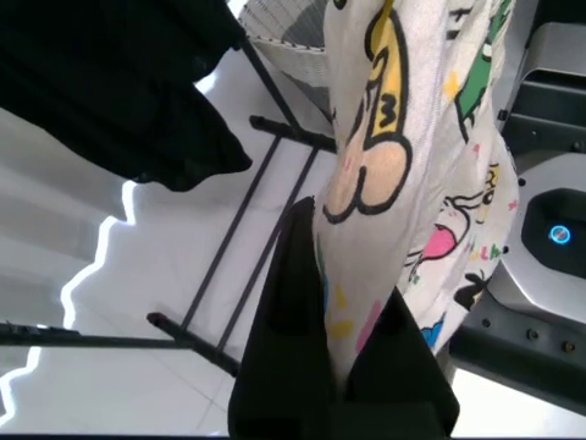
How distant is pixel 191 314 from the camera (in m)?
1.172

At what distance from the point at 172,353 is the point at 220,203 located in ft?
1.552

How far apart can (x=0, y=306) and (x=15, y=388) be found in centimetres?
27.6

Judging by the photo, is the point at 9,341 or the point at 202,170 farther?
the point at 202,170

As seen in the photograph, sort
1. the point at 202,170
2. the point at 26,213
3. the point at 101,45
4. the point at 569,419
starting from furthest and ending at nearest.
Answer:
the point at 26,213, the point at 202,170, the point at 101,45, the point at 569,419

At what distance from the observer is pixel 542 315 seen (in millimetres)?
320

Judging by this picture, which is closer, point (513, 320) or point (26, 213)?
point (513, 320)

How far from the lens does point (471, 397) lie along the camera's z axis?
0.971 ft

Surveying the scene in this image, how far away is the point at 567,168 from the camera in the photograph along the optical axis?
0.337 m

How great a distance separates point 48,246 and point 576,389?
139.6 centimetres

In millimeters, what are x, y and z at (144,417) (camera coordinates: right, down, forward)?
(-418, 556, 1116)

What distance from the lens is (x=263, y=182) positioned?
126.4cm

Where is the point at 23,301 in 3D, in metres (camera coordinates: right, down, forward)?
(-0.867, 0.262, 1.264)

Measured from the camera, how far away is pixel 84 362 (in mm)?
1214

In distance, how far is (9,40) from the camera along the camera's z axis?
511 millimetres

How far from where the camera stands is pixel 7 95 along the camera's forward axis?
58.4 cm

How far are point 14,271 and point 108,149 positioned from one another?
2.498 ft

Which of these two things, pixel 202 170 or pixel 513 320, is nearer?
pixel 513 320

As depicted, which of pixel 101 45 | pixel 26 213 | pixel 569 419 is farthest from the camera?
pixel 26 213

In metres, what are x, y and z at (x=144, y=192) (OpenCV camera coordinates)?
(-0.502, -0.094, 1.347)

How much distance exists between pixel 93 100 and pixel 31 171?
0.697 metres

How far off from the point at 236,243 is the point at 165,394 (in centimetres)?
47.2

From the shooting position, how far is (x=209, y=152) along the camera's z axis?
828mm
